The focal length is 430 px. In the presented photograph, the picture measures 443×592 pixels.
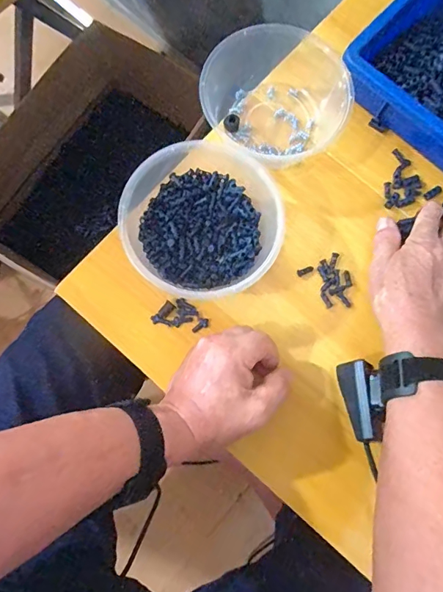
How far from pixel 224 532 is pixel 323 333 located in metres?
0.588

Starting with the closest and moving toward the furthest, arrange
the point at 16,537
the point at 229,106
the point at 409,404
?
the point at 16,537
the point at 409,404
the point at 229,106

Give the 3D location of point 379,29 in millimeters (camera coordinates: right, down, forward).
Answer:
(154, -259, 418)

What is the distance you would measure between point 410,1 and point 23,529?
563 millimetres

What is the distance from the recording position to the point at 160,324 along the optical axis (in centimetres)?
41.5

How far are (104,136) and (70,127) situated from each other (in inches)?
3.67

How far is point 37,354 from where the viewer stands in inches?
16.43

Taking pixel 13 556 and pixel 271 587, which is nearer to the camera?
pixel 13 556

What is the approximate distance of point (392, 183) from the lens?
17.38 inches

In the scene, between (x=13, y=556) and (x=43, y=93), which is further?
(x=43, y=93)

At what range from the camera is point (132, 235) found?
15.44 inches

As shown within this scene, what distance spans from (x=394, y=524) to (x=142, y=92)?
989 mm

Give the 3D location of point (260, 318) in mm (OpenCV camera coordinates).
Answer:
(38, 22, 420)

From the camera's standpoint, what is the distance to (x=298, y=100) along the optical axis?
457 mm

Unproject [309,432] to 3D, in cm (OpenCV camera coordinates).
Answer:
(8.3, 12.8, 40.4)

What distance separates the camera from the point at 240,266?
40.4 cm

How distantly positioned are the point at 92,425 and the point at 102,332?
5.67 inches

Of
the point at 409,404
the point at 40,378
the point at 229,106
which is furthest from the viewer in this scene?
the point at 229,106

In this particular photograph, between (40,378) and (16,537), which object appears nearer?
(16,537)

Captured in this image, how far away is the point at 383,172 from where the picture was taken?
0.446 meters

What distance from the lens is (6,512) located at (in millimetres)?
228

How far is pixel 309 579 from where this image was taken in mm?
410

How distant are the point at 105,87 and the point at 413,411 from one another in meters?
0.906
